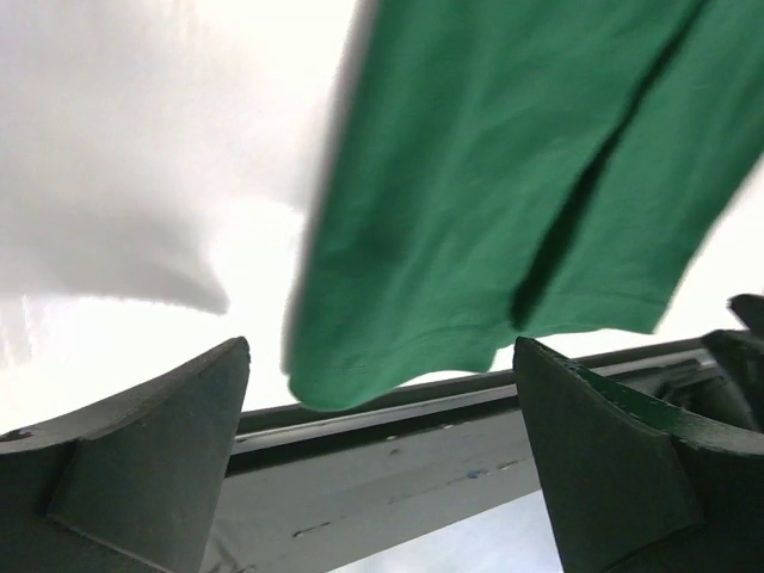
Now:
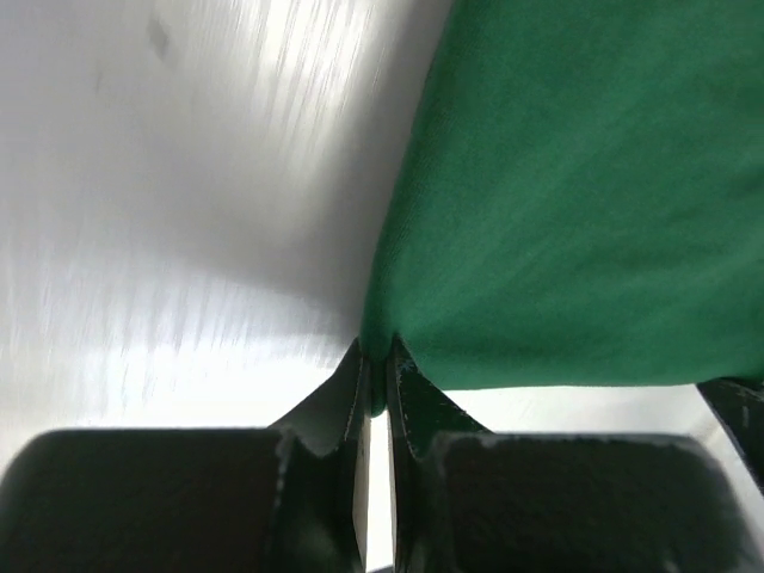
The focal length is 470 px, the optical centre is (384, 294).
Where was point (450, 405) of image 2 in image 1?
on the gripper
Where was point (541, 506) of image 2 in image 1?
on the gripper
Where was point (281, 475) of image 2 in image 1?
on the gripper
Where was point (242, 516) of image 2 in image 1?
on the gripper
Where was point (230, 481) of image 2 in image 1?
on the gripper
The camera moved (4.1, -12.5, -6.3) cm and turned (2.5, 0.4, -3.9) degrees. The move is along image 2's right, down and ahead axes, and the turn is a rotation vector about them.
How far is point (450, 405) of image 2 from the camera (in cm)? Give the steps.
Same point in image 1: it moves with the camera, so can't triangulate
Depth ≈ 9.0 cm
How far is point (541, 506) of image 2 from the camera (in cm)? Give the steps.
Same point in image 1: it moves with the camera, so can't triangulate
Depth ≈ 3.0 cm
